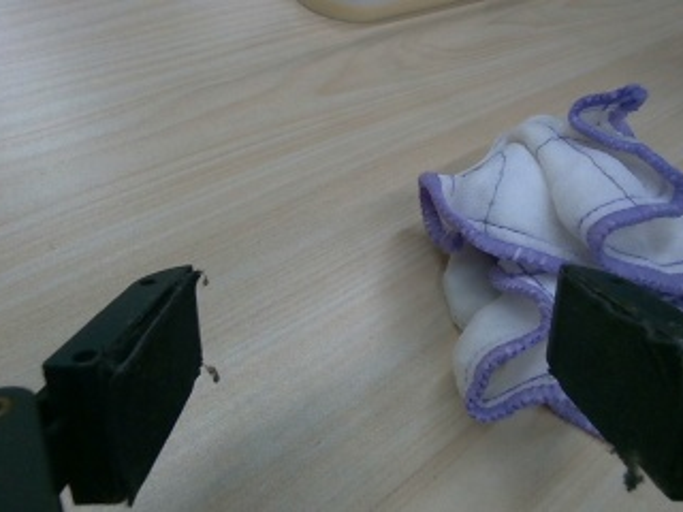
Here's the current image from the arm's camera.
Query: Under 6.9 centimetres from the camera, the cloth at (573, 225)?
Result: Nope.
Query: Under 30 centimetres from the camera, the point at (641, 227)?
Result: Yep.
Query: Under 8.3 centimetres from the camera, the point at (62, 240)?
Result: Nope.
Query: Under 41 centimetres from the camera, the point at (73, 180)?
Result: Yep.
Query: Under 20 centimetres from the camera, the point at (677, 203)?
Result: Yep.
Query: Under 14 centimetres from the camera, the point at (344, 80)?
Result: Nope.
